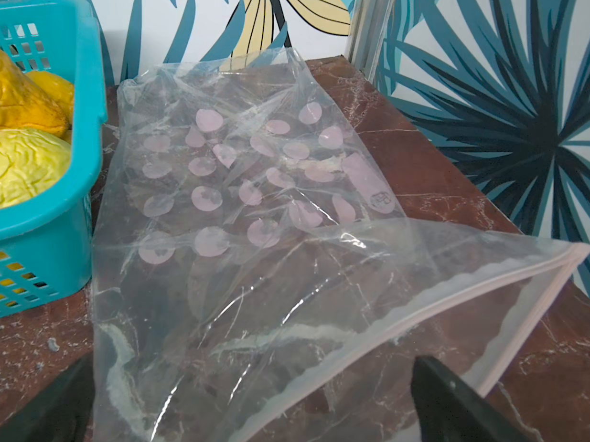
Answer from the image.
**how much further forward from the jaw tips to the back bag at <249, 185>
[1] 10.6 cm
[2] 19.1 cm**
[2] 19.1 cm

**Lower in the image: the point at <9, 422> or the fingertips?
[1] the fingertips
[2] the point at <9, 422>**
[2] the point at <9, 422>

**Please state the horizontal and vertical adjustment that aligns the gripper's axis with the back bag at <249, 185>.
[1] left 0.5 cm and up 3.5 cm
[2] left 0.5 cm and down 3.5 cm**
[2] left 0.5 cm and down 3.5 cm

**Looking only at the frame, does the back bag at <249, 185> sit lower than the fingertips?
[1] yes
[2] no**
[2] no

